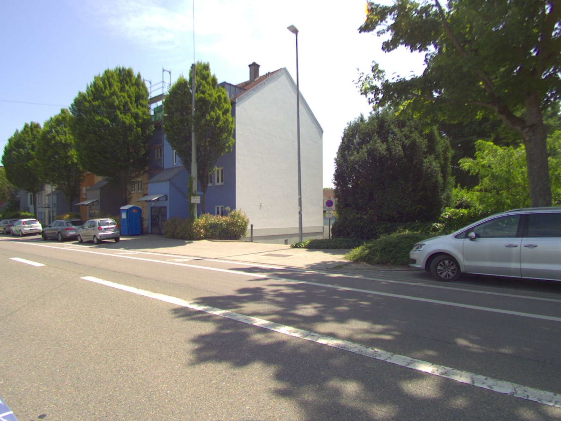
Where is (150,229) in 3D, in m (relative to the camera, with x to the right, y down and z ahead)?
(-10.05, 1.47, 26.28)

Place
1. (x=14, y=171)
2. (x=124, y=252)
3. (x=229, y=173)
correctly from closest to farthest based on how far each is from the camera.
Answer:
(x=124, y=252) < (x=229, y=173) < (x=14, y=171)

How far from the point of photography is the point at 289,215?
29.0 m

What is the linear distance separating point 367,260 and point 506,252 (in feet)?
14.6

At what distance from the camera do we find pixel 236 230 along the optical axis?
23073 millimetres

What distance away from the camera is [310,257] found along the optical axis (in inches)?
514

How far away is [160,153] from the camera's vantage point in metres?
31.5

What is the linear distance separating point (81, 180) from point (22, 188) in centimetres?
1148

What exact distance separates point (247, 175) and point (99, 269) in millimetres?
16612

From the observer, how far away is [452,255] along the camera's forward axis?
854cm

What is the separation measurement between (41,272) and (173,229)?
1318 cm

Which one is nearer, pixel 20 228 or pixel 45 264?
pixel 45 264

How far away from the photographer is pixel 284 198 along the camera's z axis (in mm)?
28571

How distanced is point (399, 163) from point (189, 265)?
9.61 m

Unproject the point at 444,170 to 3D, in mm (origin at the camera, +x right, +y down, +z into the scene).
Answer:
(7445, -1764, 16562)

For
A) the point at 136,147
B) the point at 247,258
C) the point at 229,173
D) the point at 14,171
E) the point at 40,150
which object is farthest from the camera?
the point at 14,171

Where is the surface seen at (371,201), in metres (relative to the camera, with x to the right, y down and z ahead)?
(4.12, -0.42, 16.32)

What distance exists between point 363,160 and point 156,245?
12094mm

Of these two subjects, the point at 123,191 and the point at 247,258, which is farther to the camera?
the point at 123,191

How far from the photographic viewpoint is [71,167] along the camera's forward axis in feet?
113

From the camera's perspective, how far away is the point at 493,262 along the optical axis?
26.3 feet

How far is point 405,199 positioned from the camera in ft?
51.0

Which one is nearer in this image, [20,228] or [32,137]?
[20,228]
